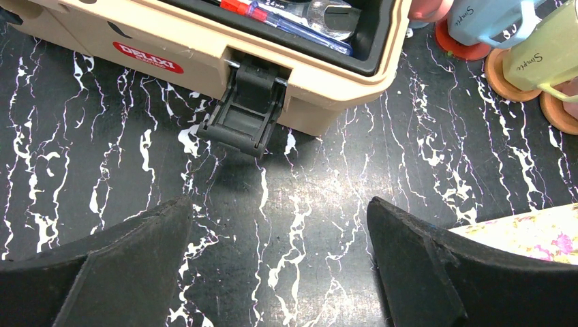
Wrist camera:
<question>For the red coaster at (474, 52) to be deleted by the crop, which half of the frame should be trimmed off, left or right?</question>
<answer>Right</answer>
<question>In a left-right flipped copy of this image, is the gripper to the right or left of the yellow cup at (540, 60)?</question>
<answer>Right</answer>
